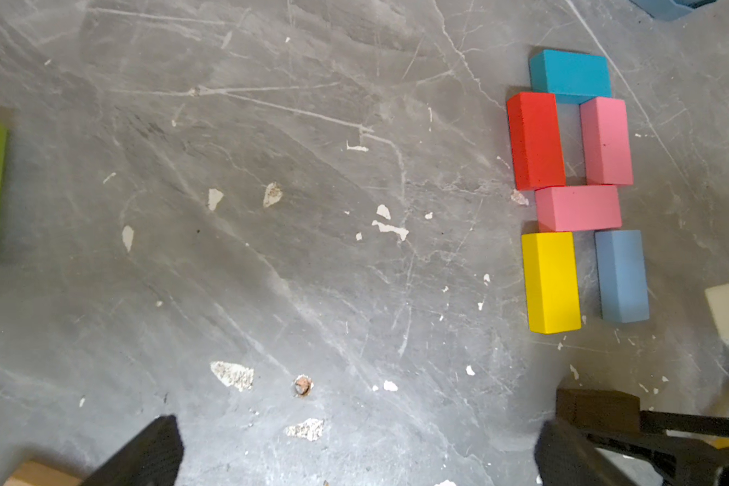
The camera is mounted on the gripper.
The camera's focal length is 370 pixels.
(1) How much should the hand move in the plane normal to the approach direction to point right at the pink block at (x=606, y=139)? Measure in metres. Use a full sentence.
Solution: In the gripper's frame, pointing the fingers straight at the pink block at (x=606, y=139) calls for a shift of 0.184 metres to the right and 0.022 metres up.
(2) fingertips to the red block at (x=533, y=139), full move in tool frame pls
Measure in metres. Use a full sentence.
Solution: Using the gripper's own axes, the move from the fingertips to the red block at (x=533, y=139) is 0.122 metres to the right, 0.027 metres up and 0.183 metres forward.
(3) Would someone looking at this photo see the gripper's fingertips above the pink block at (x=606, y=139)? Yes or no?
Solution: No.
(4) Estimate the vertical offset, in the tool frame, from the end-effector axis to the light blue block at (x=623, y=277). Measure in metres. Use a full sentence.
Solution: The gripper's vertical error to the light blue block at (x=623, y=277), expressed in its own frame, is 0.057 metres down.
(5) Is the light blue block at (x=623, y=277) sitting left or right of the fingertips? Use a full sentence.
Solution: Measured against the claw, the light blue block at (x=623, y=277) lies right.
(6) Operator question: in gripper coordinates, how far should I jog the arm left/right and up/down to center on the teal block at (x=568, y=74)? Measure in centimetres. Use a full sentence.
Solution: To center the teal block at (x=568, y=74) on the tool axis, the gripper moves 15.4 centimetres to the right and 6.2 centimetres up.
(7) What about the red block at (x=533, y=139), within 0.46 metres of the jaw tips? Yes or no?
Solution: Yes.
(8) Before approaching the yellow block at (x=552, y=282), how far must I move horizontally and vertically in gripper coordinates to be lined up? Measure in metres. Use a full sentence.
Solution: The sideways and vertical offset from the gripper's axis to the yellow block at (x=552, y=282) is 0.130 metres to the right and 0.049 metres down.
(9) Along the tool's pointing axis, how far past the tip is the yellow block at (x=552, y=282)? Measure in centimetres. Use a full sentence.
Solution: In the pointing direction, the distance still to close between the jaws and the yellow block at (x=552, y=282) is 13.7 centimetres.
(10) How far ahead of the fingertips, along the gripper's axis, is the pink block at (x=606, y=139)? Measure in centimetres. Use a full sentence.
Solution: The forward offset of the pink block at (x=606, y=139) from the gripper's fingertips along the tool axis is 20.3 centimetres.
